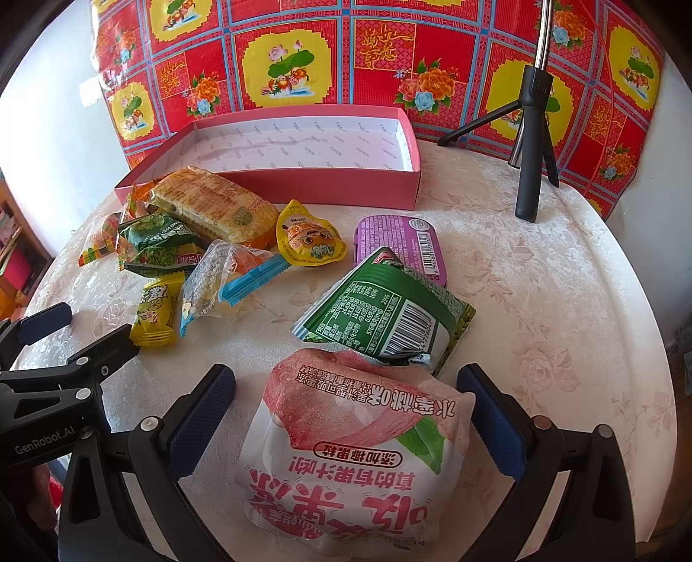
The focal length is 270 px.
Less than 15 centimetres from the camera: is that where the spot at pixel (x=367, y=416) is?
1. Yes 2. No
1. Yes

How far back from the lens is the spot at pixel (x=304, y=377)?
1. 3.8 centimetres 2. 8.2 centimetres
2. 8.2 centimetres

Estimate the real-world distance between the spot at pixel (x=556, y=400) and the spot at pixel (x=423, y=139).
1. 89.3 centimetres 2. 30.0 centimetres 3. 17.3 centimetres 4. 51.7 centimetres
2. 30.0 centimetres

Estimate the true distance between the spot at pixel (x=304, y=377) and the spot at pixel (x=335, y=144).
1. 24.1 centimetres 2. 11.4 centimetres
1. 24.1 centimetres

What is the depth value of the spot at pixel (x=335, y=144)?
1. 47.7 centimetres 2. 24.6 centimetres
2. 24.6 centimetres

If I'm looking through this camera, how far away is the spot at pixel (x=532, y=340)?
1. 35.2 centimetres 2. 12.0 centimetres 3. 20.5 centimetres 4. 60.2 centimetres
2. 12.0 centimetres

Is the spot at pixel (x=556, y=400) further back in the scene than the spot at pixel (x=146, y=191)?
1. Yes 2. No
2. No

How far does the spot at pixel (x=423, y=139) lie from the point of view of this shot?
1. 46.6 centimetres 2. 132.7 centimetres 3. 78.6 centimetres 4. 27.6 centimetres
4. 27.6 centimetres

